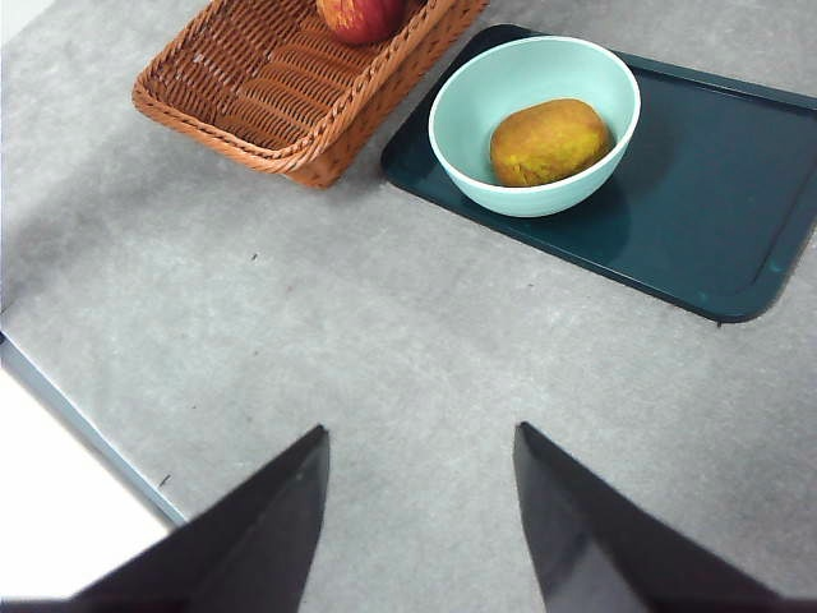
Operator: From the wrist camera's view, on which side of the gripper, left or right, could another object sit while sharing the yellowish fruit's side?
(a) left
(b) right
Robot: b
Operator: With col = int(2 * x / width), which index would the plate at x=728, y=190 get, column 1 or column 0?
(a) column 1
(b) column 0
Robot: a
